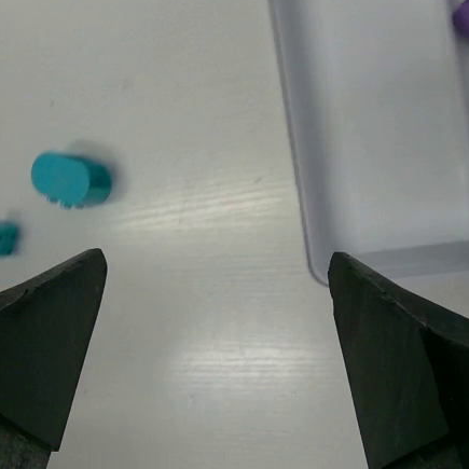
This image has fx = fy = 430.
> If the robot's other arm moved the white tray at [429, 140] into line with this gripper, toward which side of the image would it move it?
left
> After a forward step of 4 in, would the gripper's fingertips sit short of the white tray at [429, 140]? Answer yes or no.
Yes.
